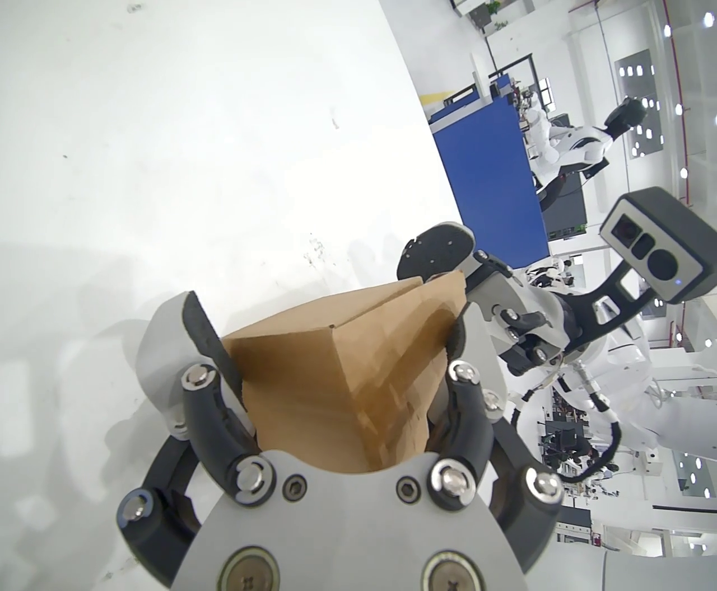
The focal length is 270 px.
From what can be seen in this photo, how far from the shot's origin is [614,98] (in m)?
5.78

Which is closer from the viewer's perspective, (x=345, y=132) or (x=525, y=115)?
(x=345, y=132)

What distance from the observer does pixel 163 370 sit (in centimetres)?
7.9

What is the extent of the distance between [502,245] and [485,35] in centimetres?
936.1

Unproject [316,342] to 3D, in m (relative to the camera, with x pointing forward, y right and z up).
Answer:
(0.089, -0.011, -0.013)

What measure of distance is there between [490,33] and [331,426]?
10162 millimetres

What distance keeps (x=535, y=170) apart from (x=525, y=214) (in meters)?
1.37

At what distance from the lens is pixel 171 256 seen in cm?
12.6

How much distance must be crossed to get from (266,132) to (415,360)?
0.18 m

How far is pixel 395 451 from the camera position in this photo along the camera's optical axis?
0.10 metres

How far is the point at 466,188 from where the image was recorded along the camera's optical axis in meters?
0.95

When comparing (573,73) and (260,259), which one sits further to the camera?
(573,73)

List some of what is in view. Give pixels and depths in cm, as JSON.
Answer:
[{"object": "carton", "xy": [312, 385], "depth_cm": 9.4}]

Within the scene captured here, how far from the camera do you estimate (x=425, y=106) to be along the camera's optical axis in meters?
2.69

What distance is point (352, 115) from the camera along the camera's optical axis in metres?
0.27

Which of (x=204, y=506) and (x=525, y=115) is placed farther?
(x=525, y=115)

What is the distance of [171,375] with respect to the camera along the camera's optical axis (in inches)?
3.11

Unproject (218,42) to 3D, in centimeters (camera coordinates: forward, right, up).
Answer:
(16.0, -8.4, 16.8)
